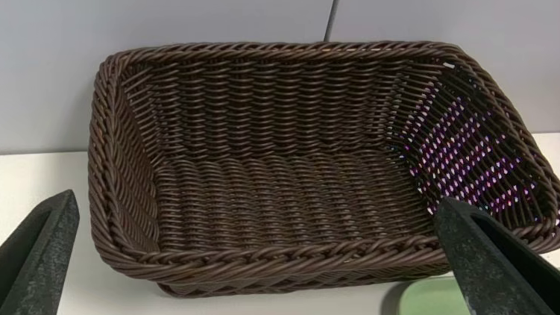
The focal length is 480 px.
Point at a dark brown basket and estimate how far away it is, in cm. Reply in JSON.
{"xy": [282, 152], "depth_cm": 43.2}
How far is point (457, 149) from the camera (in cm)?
38.1
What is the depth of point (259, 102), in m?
0.40
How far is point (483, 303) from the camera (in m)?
0.10
